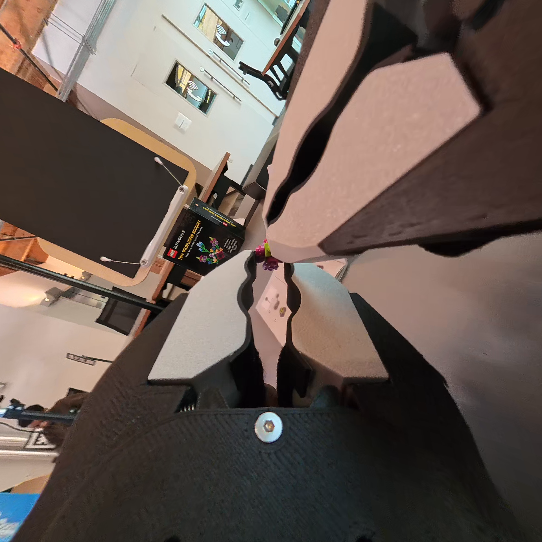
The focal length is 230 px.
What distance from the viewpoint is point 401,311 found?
146 mm

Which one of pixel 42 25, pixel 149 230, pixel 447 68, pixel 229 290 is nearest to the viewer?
pixel 447 68

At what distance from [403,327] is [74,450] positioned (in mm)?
155

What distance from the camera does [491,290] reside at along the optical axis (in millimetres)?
113

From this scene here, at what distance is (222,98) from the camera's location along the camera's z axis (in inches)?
168.67

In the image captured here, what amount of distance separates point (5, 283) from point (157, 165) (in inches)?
216.85

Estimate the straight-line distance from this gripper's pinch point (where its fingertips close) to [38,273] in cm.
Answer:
171.7

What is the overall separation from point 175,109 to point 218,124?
759mm

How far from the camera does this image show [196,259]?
47.4 cm

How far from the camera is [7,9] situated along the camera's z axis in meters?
2.695

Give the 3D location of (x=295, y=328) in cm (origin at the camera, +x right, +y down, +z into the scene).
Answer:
(0.9, 2.0, 7.8)

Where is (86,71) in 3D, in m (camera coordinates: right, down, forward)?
(-2.850, -3.081, 3.508)

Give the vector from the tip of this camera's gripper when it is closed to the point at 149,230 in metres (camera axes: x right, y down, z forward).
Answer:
(-0.280, -0.085, 0.382)

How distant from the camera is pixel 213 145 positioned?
14.421 feet

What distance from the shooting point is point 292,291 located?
10.0 centimetres

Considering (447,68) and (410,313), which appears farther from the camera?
(410,313)

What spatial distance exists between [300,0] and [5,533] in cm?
333.0

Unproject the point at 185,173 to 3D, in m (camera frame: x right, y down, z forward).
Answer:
(-0.203, -0.231, 0.540)

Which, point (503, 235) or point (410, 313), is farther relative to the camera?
point (410, 313)

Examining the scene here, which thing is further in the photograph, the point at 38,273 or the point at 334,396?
the point at 38,273

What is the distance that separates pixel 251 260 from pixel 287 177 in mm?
47

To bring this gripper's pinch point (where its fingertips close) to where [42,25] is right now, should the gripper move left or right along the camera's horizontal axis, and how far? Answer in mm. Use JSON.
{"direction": "left", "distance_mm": 2907}

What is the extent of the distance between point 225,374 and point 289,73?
3521 mm

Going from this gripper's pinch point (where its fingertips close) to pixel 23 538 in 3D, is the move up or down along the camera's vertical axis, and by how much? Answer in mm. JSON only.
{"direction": "down", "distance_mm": 56}

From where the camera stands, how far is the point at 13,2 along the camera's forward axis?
270.7 centimetres

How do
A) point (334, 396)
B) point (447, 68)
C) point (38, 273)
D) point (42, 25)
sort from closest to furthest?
point (447, 68), point (334, 396), point (38, 273), point (42, 25)

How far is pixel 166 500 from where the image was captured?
4.0 centimetres
